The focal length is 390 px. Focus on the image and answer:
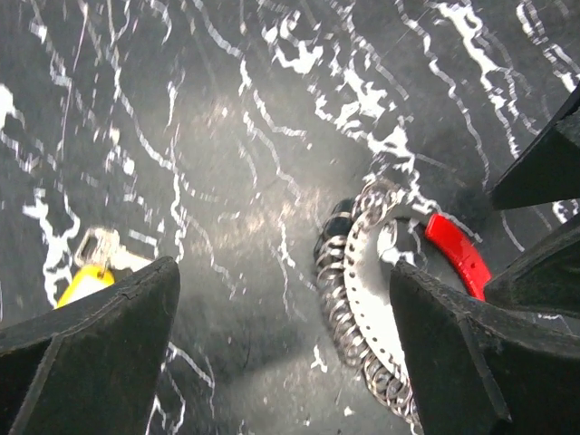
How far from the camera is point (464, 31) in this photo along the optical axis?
0.29m

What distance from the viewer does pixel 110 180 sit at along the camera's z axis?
235 mm

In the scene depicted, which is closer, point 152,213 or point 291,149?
point 152,213

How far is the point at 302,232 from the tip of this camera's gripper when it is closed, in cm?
9.8

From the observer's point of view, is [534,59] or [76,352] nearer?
[76,352]

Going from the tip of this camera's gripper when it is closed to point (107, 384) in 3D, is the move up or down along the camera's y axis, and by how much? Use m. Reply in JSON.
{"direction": "down", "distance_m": 0.020}

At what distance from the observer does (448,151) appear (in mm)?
272

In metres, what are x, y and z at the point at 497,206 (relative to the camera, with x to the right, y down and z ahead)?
(0.125, -0.007, 0.235)

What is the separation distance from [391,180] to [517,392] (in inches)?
8.05

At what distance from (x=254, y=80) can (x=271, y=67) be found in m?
0.01

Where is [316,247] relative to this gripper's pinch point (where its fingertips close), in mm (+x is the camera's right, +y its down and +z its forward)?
(19, 0, 96)

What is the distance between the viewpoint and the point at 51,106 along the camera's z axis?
0.24 metres

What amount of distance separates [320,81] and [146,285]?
0.661 feet

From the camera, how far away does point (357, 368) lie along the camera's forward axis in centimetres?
23.5

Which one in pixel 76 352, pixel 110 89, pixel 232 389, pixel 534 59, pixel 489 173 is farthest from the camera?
pixel 534 59

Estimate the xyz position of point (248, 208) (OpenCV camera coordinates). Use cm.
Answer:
(-2.6, -0.5, 24.4)

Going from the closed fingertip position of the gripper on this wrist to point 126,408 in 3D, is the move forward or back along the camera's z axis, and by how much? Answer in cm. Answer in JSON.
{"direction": "back", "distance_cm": 5.0}

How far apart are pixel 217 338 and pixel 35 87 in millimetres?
190

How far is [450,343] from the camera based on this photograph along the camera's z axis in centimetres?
9.3

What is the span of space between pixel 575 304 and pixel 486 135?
15.8 centimetres

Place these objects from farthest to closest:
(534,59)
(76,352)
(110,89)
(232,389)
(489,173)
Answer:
(534,59), (489,173), (110,89), (232,389), (76,352)

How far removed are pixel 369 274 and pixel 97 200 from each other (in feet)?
0.56

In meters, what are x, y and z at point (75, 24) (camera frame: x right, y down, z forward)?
(-0.138, -0.125, 0.251)

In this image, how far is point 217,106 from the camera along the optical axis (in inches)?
9.99

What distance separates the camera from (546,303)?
6.28 inches

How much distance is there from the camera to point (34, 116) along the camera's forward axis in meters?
0.24
